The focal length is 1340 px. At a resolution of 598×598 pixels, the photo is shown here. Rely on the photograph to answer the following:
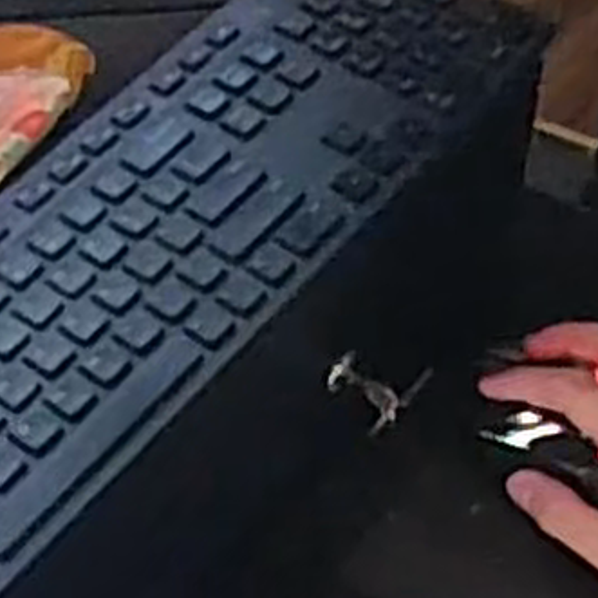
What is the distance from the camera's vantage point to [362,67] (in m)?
0.597

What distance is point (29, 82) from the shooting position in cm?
58.0

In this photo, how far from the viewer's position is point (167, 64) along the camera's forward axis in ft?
1.945

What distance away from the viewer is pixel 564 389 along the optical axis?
1.908 ft

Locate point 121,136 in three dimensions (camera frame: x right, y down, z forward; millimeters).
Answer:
(-74, -68, 566)

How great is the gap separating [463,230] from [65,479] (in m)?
0.243

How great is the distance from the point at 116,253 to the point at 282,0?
0.535 ft

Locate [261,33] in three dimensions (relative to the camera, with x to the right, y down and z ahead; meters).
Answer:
(-0.018, -0.117, 0.607)

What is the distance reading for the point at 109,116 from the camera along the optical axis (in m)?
0.576

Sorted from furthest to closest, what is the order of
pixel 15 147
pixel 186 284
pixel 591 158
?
pixel 591 158 > pixel 15 147 > pixel 186 284

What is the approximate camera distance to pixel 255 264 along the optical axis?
20.59 inches

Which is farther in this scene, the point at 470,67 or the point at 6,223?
the point at 470,67

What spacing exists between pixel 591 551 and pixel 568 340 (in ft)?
0.323

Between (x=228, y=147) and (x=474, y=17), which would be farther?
(x=474, y=17)

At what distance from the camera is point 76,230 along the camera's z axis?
0.531 m

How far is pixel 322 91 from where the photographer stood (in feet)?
1.932

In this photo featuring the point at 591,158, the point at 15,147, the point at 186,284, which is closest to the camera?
the point at 186,284

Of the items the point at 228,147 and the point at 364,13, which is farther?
the point at 364,13

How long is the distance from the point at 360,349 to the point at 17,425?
18.1cm

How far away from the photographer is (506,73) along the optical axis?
606 mm

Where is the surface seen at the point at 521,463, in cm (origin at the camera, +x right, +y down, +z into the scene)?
(9.7, 7.2, 59.4)

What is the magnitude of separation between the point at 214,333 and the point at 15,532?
11.0 centimetres
